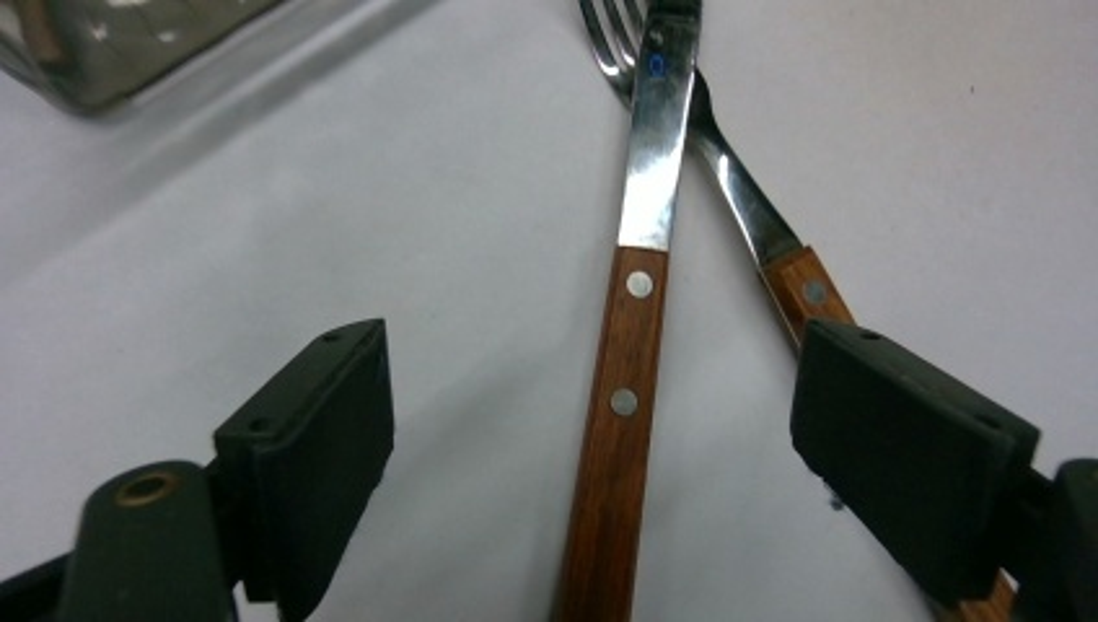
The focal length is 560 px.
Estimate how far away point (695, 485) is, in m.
0.133
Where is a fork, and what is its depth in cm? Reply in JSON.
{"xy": [806, 296], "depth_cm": 13.1}
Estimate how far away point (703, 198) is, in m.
0.149
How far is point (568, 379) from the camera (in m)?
0.136
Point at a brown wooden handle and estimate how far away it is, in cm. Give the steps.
Pixel: (607, 501)
Endpoints: (586, 433), (648, 440)
Size in the image = sqrt((648 - 586)^2 + (440 - 433)^2) = 62 px
Actual size: about 1.4 cm
Depth = focal length * actual size / size in the image = 560 * 1.4 / 62 = 12.6 cm
